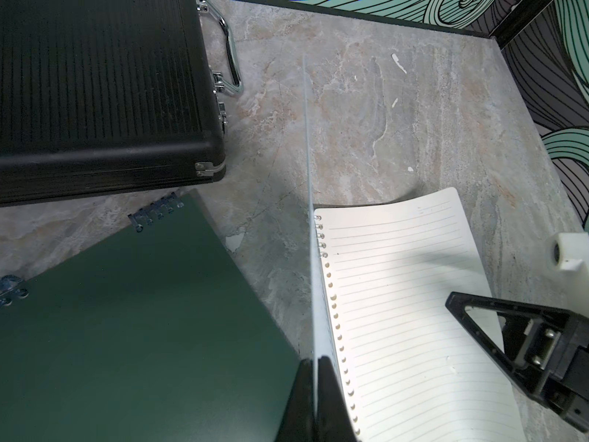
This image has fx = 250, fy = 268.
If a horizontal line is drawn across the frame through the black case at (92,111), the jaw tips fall below it.
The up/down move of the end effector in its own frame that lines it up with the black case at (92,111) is 7.5 centimetres up.
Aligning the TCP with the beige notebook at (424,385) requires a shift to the right.
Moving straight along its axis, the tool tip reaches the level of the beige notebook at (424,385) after 9.5 centimetres.
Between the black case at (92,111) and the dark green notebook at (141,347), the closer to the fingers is the dark green notebook.
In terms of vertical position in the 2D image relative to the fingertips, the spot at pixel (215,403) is further down.
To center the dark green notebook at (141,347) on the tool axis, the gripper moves 13.9 centimetres left and 8.3 centimetres down.
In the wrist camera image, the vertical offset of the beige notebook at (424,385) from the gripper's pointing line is 16.6 centimetres down.
